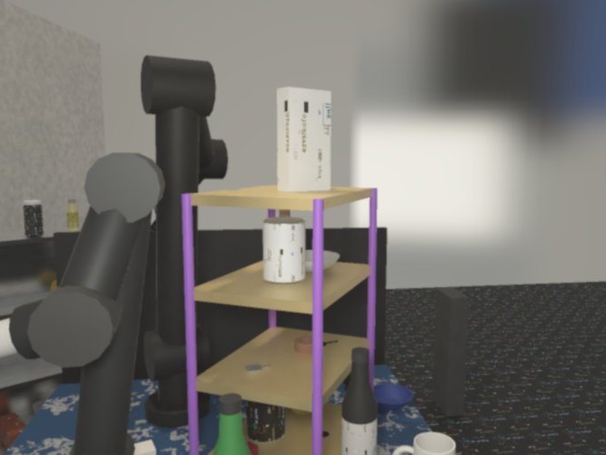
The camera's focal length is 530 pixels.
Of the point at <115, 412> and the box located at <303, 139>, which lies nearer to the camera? The point at <115, 412>.
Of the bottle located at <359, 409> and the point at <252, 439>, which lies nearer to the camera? The bottle located at <359, 409>.
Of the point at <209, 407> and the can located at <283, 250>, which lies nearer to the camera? The can located at <283, 250>.
